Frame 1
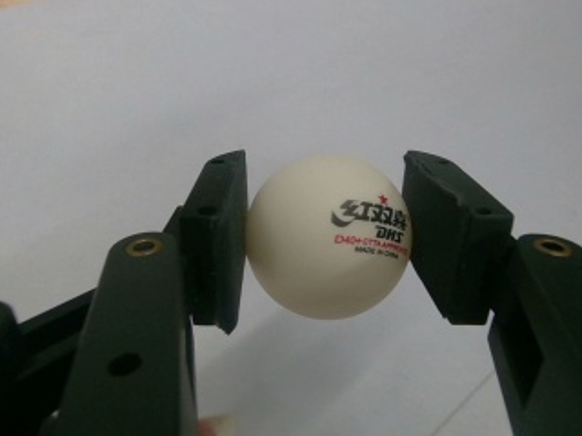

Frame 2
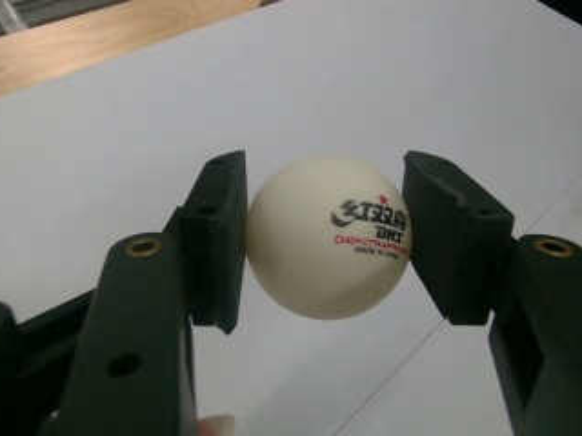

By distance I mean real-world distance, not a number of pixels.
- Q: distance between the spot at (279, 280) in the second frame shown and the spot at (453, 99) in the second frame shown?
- About 293 mm.
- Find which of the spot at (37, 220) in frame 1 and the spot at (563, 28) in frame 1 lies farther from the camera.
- The spot at (563, 28) in frame 1, I'd say.
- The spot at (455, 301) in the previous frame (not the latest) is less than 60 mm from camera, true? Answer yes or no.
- No
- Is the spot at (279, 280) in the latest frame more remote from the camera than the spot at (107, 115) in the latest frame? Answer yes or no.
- No
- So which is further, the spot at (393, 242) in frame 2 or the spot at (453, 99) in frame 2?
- It's the spot at (453, 99) in frame 2.
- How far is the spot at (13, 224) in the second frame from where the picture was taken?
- The camera is 222 mm from the spot at (13, 224) in the second frame.
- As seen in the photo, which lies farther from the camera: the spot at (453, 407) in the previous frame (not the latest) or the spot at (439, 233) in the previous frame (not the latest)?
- The spot at (453, 407) in the previous frame (not the latest) is deeper.
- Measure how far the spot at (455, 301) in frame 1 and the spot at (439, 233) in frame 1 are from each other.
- That's roughly 16 mm.
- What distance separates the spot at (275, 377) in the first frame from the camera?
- I'd estimate 152 mm.
